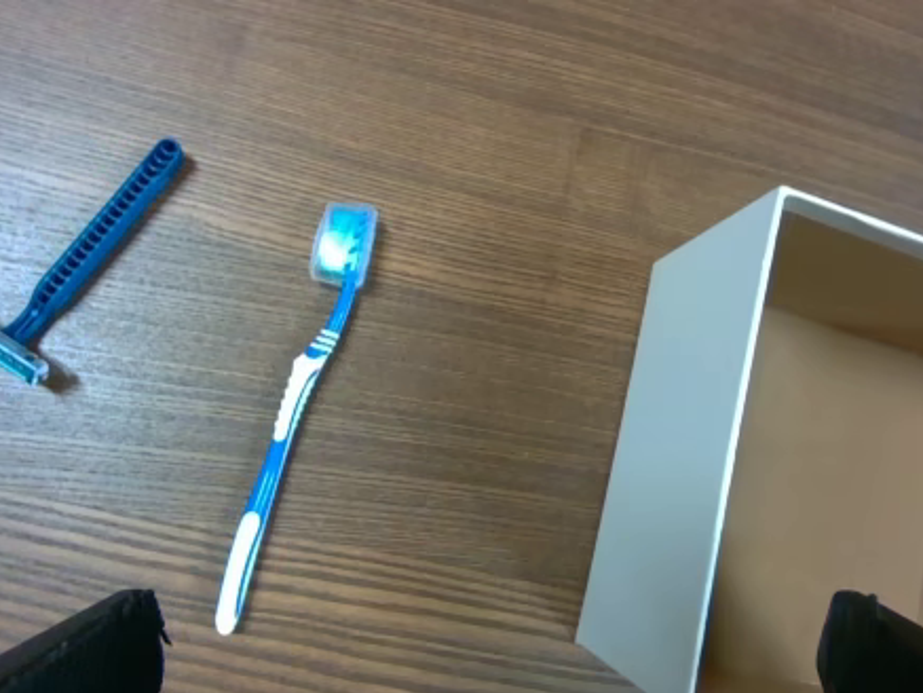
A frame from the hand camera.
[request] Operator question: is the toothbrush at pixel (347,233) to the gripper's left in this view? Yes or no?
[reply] yes
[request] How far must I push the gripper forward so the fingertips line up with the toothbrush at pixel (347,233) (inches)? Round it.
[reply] Still 9 inches.
